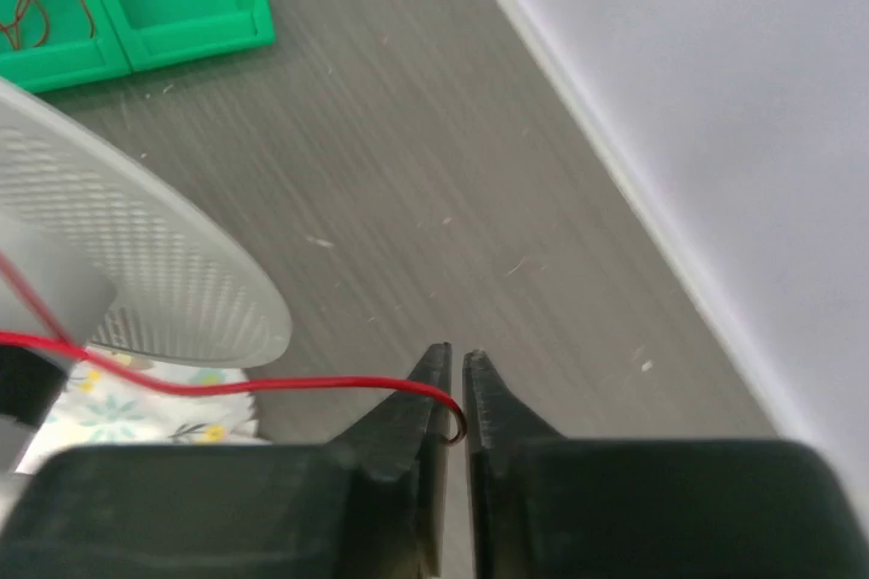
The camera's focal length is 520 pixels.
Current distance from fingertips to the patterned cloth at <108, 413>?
33.2cm
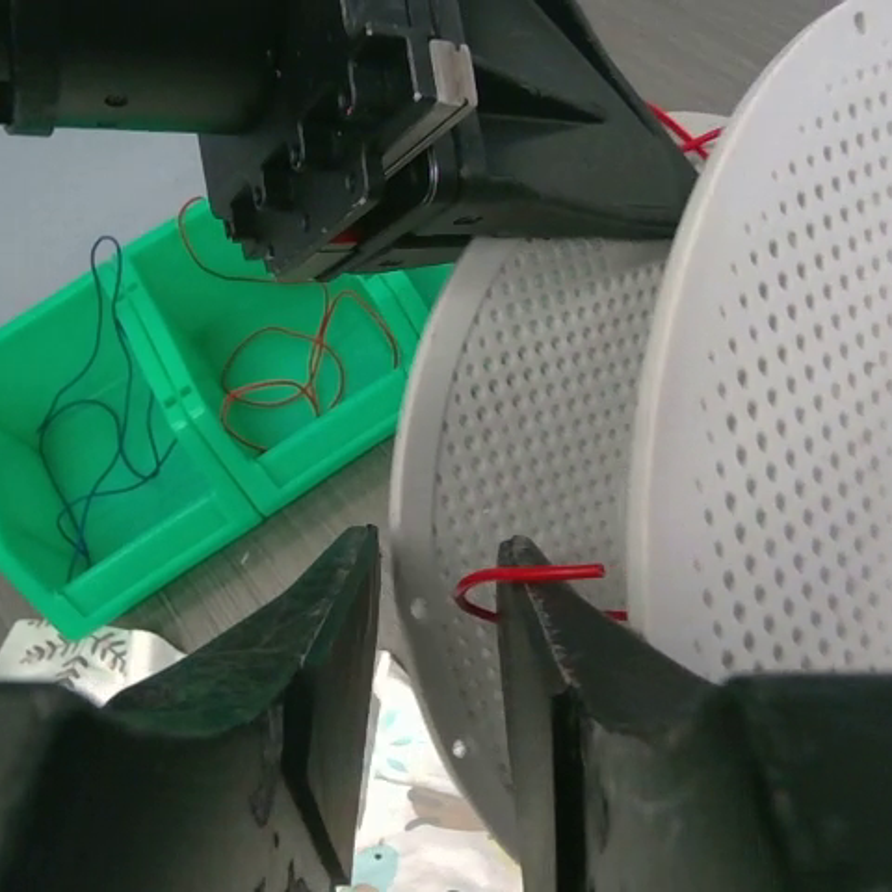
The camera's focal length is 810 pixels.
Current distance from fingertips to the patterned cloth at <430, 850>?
24.5cm
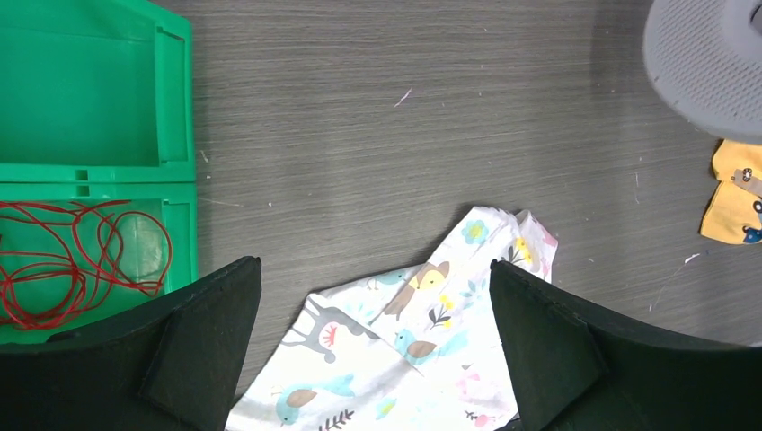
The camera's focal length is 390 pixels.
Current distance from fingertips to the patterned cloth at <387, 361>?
26.7cm
